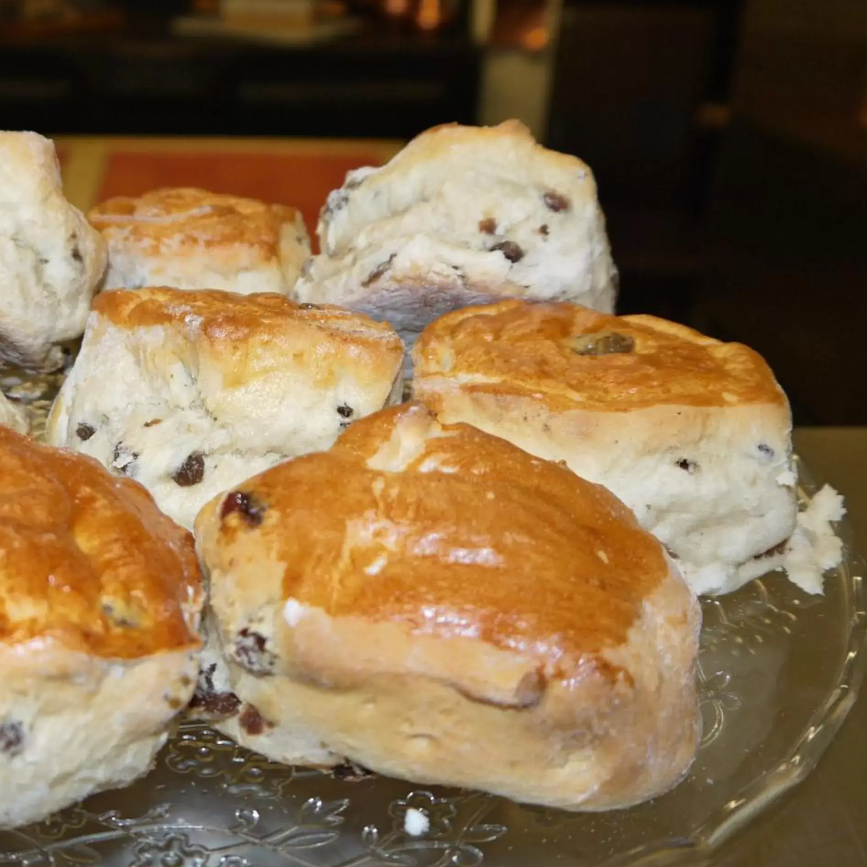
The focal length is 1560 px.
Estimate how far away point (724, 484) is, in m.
0.27
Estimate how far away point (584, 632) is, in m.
0.22
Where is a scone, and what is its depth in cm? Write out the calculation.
Location: (451, 619)
Edges: (199, 540), (694, 693)
Size in the image = sqrt((694 - 199)**2 + (693 - 540)**2) = 518 px
Actual size ~ 7.6 cm
Distance = focal length * actual size / size in the image = 1560 * 7.6 / 518 = 22.9 cm
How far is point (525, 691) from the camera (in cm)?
21.9
